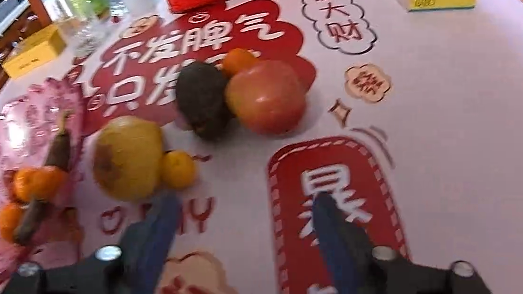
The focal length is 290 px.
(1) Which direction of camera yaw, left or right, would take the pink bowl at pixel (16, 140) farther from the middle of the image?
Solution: Right.
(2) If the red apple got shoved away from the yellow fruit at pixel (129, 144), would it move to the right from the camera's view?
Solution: Yes.
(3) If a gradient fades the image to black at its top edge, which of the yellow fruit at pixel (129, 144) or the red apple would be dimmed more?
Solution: The red apple.
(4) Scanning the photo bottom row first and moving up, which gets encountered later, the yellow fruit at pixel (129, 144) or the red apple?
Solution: The red apple.
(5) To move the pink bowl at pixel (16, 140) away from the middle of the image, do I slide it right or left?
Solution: Left.
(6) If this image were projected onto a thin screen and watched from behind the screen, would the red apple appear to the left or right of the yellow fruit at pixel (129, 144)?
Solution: Left.
